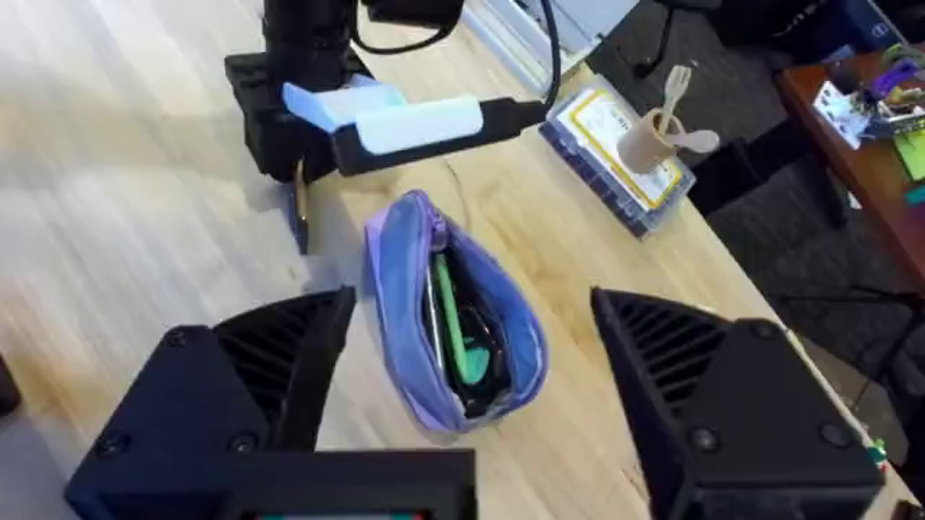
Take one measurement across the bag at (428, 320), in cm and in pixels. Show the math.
True size ≈ 12.1 cm
Edges: (384, 347), (506, 274)
Size in pixels = √((506 - 384)² + (347 - 274)²) = 142 px
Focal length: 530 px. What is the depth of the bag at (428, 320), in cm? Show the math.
Depth = focal length · true size / size in pixels = 530 · 12.1 / 142 = 45.2 cm
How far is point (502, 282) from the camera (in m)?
0.436
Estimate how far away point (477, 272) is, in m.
0.454
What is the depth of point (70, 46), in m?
0.459
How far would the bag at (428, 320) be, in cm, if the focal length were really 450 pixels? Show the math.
Depth = focal length · true size / size in pixels = 450 · 12.1 / 142 = 38.3 cm
